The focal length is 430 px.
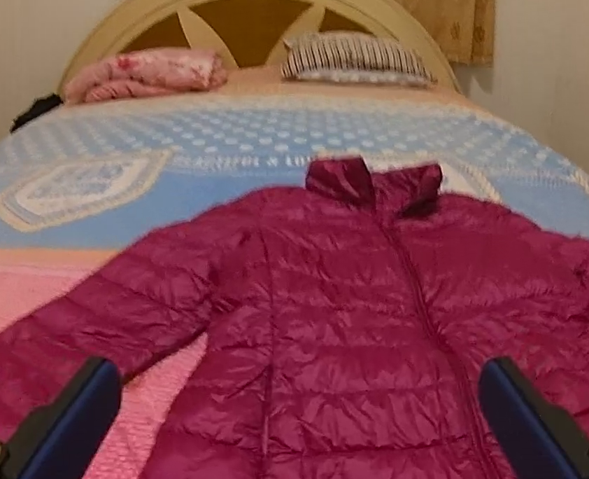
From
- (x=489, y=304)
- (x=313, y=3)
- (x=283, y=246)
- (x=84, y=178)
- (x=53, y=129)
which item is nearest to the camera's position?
(x=489, y=304)

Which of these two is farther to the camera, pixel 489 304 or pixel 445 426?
pixel 489 304

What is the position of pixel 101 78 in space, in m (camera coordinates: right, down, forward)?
(-0.685, -0.571, 1.335)

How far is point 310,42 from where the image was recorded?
1628 mm

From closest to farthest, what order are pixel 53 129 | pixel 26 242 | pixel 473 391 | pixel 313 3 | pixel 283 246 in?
pixel 473 391
pixel 283 246
pixel 26 242
pixel 53 129
pixel 313 3

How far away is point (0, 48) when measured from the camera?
1.712 m

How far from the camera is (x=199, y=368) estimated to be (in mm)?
330

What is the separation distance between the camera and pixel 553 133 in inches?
75.60

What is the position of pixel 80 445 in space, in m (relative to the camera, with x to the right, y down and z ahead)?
(-0.048, 0.046, 0.080)

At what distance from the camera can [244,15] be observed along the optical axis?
1.724 m

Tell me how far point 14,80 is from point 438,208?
2.229 meters

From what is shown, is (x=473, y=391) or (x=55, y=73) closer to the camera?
(x=473, y=391)

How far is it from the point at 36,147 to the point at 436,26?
1.765 metres

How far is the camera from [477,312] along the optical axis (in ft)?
1.244

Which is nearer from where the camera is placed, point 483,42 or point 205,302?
point 205,302

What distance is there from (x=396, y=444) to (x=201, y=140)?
791 mm

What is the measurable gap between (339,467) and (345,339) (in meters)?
0.117

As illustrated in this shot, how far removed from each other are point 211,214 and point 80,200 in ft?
0.876

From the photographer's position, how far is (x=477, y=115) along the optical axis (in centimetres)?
123.1

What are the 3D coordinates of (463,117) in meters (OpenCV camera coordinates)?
(0.514, -0.371, 1.195)

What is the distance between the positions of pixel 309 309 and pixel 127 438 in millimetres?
187

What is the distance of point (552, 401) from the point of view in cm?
28.3

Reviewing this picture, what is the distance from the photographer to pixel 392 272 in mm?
445
